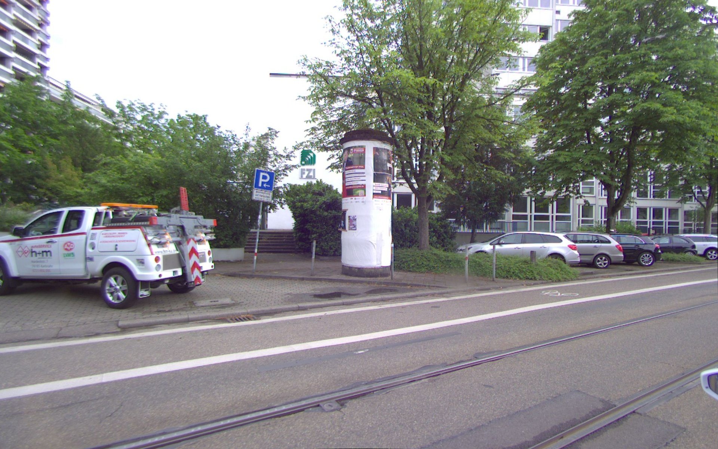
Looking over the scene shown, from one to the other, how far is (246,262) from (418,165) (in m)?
7.12

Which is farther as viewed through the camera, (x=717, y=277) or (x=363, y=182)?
(x=717, y=277)

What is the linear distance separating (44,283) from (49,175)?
1836cm

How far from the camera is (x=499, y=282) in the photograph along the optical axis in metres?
10.5

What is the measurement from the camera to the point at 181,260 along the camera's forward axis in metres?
7.24

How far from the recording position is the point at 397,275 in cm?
1072

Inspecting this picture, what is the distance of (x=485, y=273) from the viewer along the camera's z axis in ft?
38.6

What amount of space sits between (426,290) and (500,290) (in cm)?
187

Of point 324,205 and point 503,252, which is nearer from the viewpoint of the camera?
point 503,252

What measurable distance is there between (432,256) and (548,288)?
414 centimetres

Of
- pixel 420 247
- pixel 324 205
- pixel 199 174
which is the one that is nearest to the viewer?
pixel 199 174

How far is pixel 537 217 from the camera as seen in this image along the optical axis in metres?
29.6

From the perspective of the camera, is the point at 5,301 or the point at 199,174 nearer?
the point at 5,301

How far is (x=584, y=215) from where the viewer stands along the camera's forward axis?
37.3m

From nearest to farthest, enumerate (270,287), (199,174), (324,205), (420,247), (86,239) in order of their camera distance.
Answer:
(86,239)
(270,287)
(199,174)
(420,247)
(324,205)

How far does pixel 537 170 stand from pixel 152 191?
18.4 meters

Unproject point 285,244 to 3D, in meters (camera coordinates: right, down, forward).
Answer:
(-3.79, 0.84, 18.35)

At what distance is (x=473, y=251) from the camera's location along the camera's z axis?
13115mm

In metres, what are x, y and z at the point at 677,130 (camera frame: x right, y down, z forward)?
(14.89, -4.38, 17.33)

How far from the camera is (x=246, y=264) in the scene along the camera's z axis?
1269 centimetres

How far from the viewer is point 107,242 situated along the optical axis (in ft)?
22.2

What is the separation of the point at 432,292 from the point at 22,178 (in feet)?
105

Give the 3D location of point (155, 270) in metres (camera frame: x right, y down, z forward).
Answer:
(-3.78, 0.76, 6.73)
